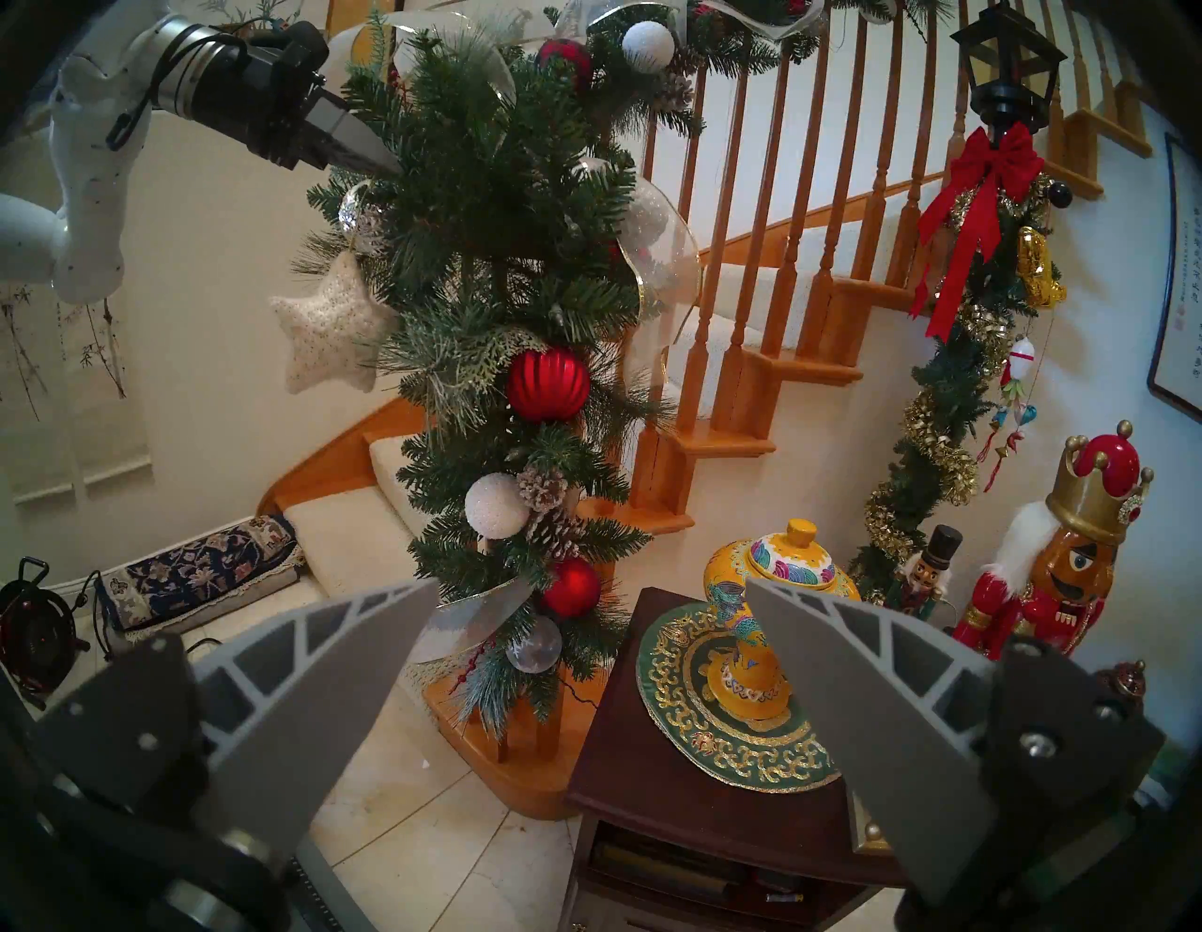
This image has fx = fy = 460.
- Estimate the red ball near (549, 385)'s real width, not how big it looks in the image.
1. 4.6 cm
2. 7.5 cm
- 2
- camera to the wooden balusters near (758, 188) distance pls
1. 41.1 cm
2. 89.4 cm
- 2
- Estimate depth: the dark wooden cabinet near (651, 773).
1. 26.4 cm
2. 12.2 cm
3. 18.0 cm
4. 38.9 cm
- 4
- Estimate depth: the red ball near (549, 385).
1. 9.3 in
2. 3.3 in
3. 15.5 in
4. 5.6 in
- 3
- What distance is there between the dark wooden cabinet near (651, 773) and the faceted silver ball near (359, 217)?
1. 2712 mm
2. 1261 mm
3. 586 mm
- 3
